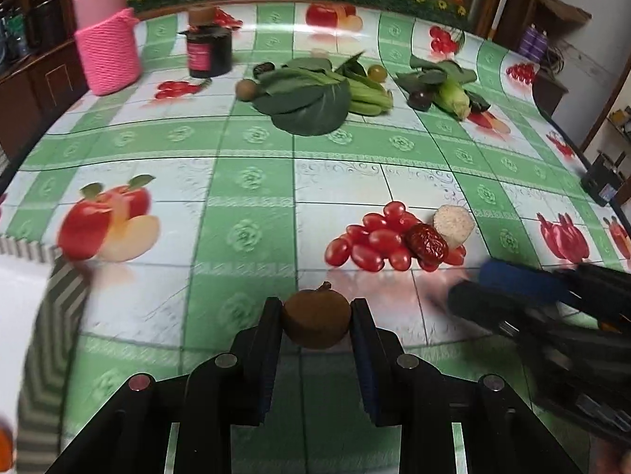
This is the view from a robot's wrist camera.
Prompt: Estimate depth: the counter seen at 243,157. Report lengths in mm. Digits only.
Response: 208

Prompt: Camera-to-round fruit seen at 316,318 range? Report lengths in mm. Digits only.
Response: 107

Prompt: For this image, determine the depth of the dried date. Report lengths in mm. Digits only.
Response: 164

